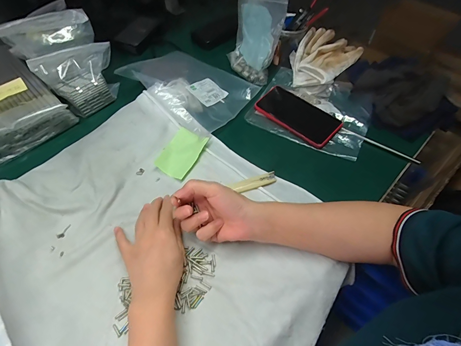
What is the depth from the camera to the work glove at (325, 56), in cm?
60.8
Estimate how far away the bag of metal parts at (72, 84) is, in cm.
54.0
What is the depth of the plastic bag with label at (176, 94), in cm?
56.7
